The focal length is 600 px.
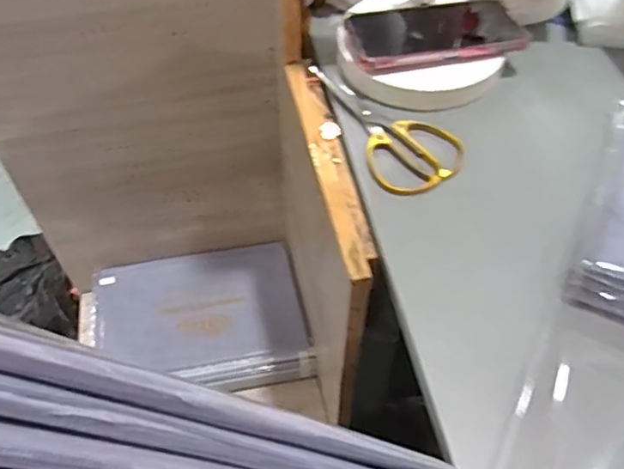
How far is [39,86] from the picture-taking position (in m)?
0.625

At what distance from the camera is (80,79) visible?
24.71 inches

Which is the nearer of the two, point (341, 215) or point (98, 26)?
point (341, 215)

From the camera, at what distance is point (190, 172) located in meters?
0.768

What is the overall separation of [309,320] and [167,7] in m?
0.443

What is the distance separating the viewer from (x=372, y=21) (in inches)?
23.50

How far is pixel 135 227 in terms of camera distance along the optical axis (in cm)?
83.9

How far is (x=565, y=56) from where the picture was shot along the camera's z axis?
0.621m

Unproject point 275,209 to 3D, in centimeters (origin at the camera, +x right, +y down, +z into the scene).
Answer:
(-5.2, -3.6, 84.2)

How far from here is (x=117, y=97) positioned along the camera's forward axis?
653 millimetres

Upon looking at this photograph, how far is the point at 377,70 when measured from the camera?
1.830 ft

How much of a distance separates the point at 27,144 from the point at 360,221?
42.1 centimetres

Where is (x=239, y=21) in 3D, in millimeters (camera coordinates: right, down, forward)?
(-75, -219, 612)

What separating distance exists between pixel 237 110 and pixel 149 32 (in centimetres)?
14.7

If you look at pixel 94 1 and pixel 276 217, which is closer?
pixel 94 1

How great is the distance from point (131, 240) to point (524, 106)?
1.839 feet

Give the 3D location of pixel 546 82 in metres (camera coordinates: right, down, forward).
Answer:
(0.236, -0.153, 0.599)

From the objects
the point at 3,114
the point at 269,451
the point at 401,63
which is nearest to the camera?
the point at 269,451

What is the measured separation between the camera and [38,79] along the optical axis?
2.031 feet

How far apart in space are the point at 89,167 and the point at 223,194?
177 mm

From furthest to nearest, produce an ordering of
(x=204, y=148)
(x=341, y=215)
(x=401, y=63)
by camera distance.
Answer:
(x=204, y=148)
(x=401, y=63)
(x=341, y=215)

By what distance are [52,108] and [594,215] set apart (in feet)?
1.809

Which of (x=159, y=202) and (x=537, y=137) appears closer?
(x=537, y=137)
